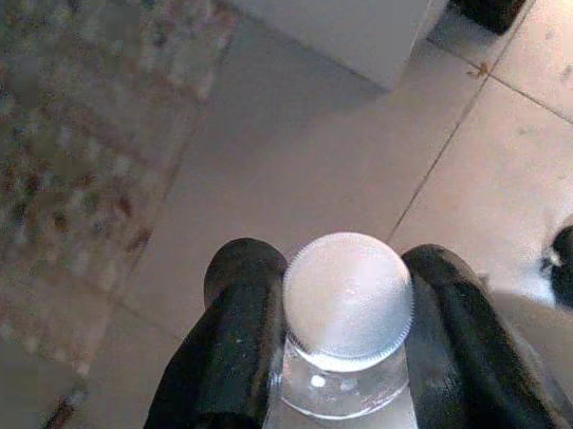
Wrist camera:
**Question:** Tell me the width of the pale round lid in the real world.
**Answer:** 2.6 centimetres

**Question:** How much distance separates the camera from the patterned rug?
**Answer:** 69.7 centimetres

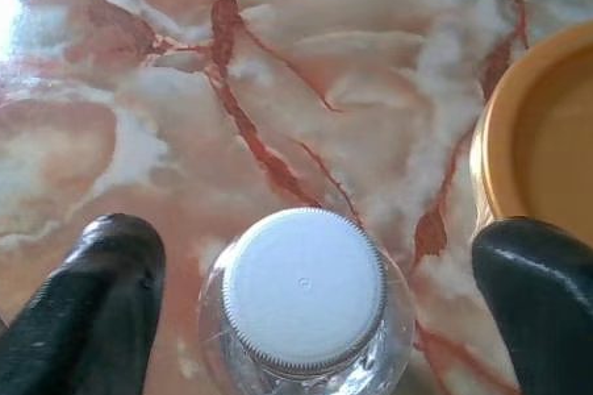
**Question:** Tell me the width of the white ribbed lid in the real world.
**Answer:** 2.7 centimetres

**Question:** How much distance separates the camera from the white ribbed lid?
**Answer:** 9.0 centimetres

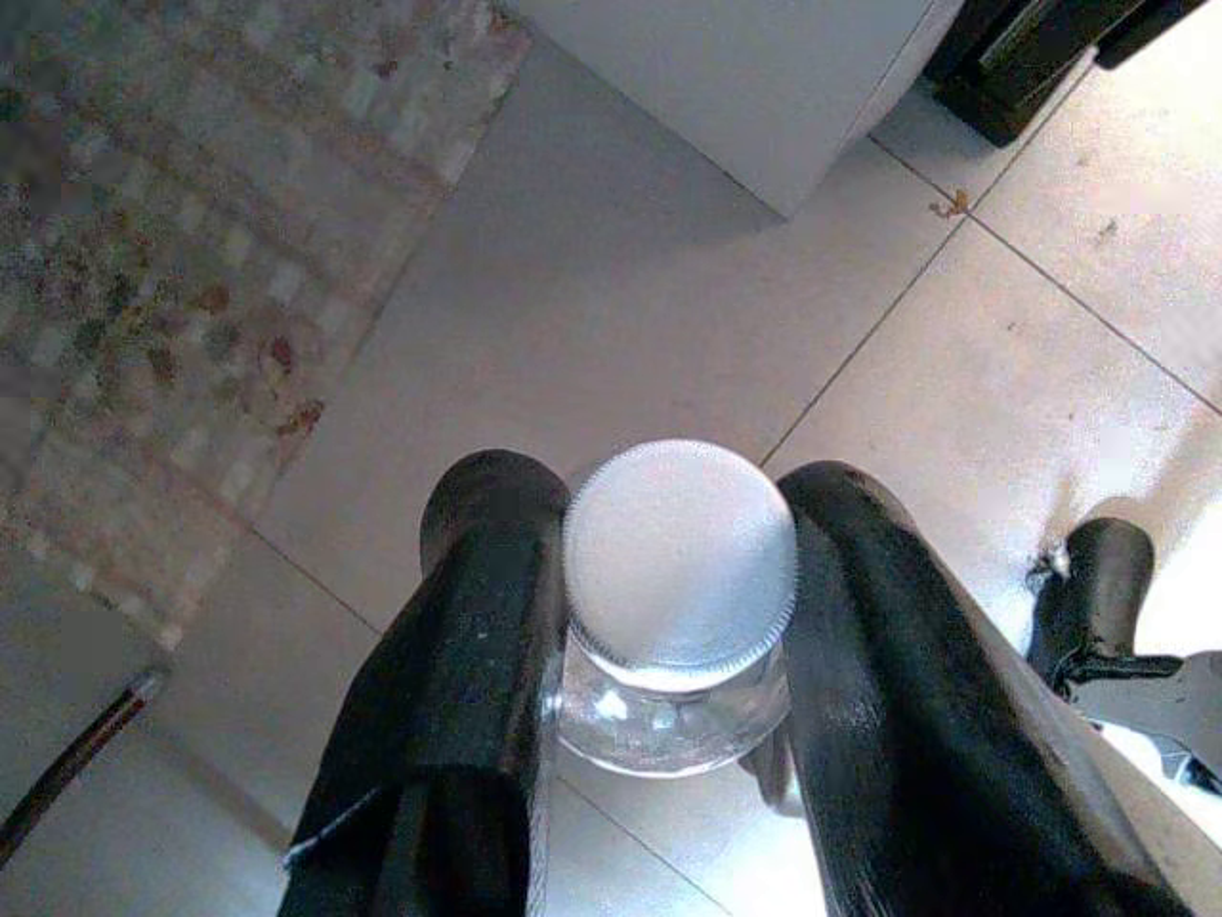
**Question:** How much distance separates the camera from the patterned rug?
**Answer:** 69.8 centimetres

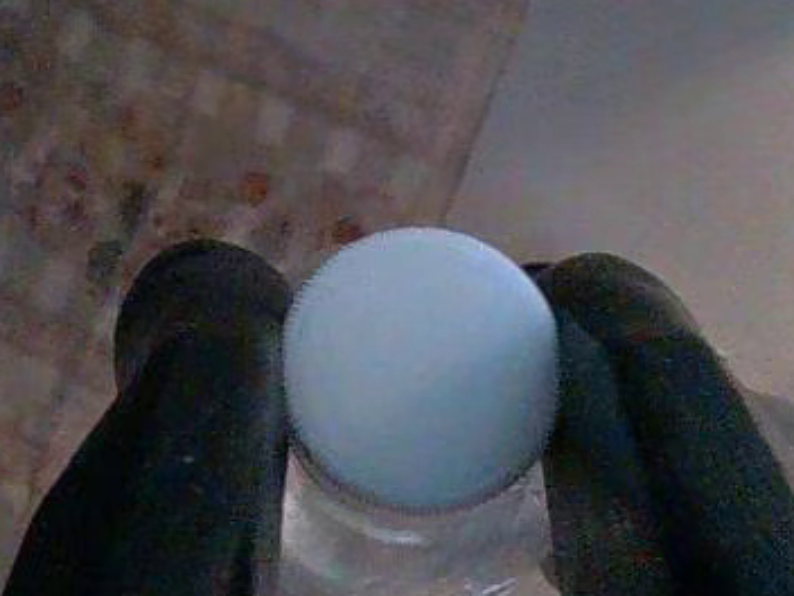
**Question:** How much distance separates the camera from the white ribbed lid?
**Answer:** 8.6 centimetres

